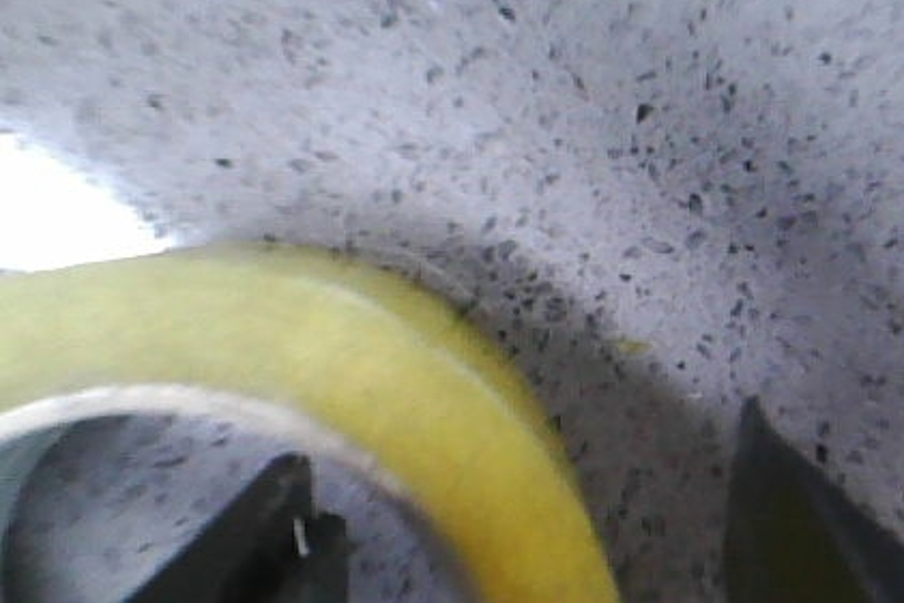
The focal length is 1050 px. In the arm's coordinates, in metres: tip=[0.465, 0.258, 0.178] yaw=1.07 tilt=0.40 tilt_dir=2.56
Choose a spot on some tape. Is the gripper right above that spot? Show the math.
Tape: at (293, 331)
Going straight down, the gripper lands at: (535, 521)
Offset right in the picture ≈ -0.027 m
Offset up in the picture ≈ 0.022 m
Picture right, in the arm's axes = (cos(yaw), sin(yaw)) = (cos(1.07), sin(1.07)) = (0.480, 0.877)
Picture up, in the arm's axes = (-sin(yaw), cos(yaw)) = (-0.877, 0.480)
Move = offset right · picture right + offset up · picture up = -0.027 · (0.480, 0.877) + 0.022 · (-0.877, 0.480) = (-0.032, -0.013) m
Target = tip + move = (0.465, 0.258) + (-0.032, -0.013) = (0.433, 0.245) m
Length of the move = √((-0.032)² + (-0.013)²) = 0.035 m
Lined up (within 0.02 m)? 0.035 ≥ 0.02, so no
